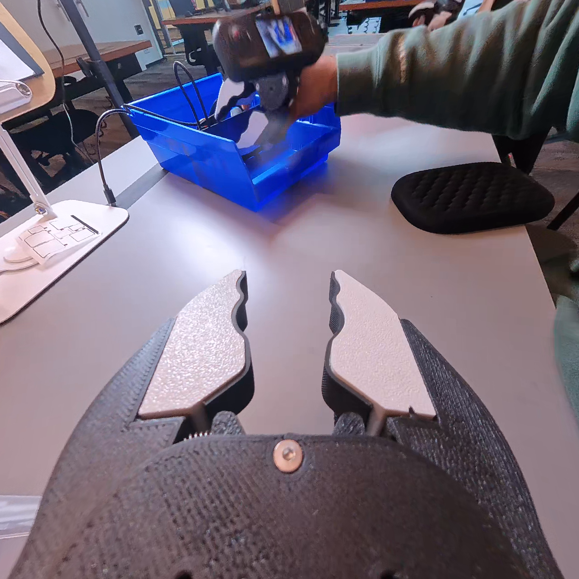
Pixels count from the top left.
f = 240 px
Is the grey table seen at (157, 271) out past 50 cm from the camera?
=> No
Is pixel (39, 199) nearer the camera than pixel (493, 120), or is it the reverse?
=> Pixel (493, 120)
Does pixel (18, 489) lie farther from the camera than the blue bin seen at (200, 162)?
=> No
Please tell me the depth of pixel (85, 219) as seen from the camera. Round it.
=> 38 cm
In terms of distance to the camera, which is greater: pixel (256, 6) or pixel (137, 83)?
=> Pixel (137, 83)
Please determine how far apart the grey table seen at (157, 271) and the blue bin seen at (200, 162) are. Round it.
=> 18 cm
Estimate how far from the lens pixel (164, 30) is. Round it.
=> 486 cm
